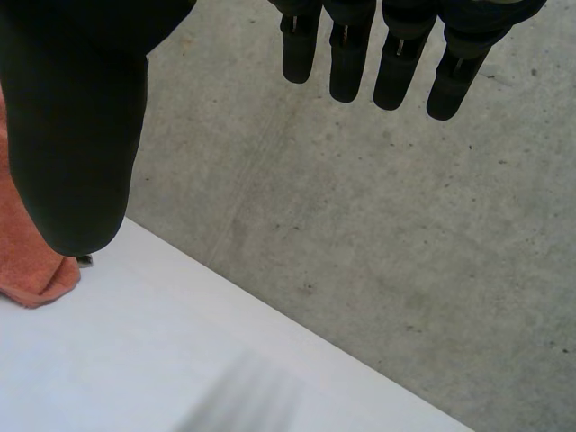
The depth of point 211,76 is 28.6 inches.
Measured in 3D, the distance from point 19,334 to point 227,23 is 25.0 inches.
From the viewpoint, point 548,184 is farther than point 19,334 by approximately 8.8 inches.
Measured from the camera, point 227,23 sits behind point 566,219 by 4.9 inches.
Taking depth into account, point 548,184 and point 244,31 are 24.4 inches apart.
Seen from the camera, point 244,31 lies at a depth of 27.7 inches.
